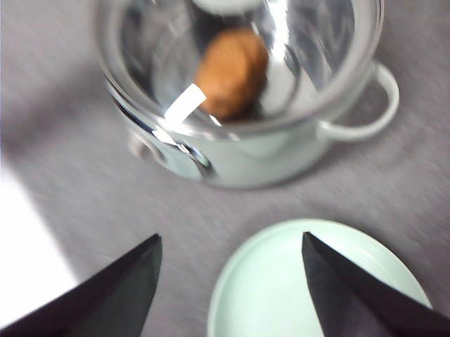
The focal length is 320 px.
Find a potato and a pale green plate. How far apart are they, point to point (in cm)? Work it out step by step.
Potato: pixel (232, 71), depth ≈ 28.9 cm
Pale green plate: pixel (281, 286), depth ≈ 31.5 cm
Difference in the image plane ≈ 21.1 cm
Depth difference = 31.5 - 28.9 = 2.6 cm
Distance = √(difference in the image plane² + depth difference²) = √(21.1² + 2.6²) = 21.3 cm
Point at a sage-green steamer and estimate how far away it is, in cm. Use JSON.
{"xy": [239, 141], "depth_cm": 23.9}
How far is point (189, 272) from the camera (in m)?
0.33
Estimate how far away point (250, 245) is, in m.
0.31
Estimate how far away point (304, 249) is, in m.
0.12
